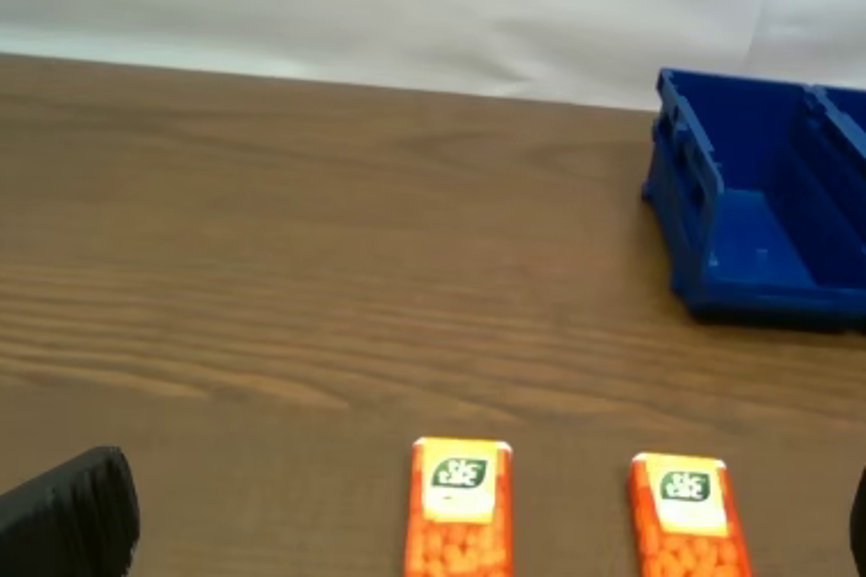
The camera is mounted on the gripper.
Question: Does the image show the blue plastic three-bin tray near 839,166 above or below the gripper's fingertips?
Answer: In the image, the blue plastic three-bin tray near 839,166 is above the gripper's fingertips.

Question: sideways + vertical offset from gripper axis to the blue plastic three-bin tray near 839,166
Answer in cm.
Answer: The gripper should go 18 cm right and 8 cm down.

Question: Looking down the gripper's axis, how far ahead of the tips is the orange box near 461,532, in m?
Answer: It's 0.11 m.

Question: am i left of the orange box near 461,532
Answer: nope

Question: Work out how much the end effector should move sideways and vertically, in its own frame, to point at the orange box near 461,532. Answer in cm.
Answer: To center the orange box near 461,532 on the tool axis, the gripper moves 1 cm left and 14 cm down.

